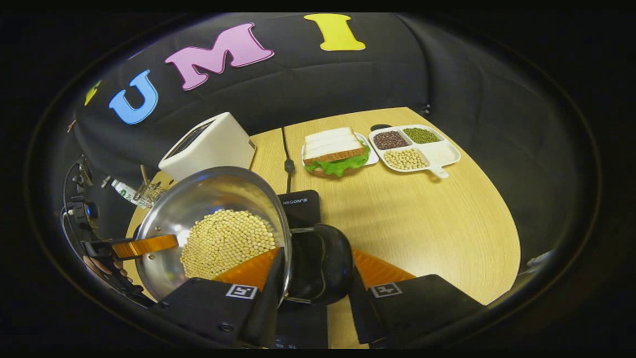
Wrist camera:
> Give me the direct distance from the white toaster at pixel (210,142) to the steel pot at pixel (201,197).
10.9 cm
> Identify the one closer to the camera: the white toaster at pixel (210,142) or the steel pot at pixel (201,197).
the steel pot
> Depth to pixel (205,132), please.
22.5 cm
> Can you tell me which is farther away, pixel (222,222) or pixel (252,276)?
pixel (222,222)
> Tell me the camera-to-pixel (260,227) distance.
18.2 cm
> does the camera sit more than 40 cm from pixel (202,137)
no
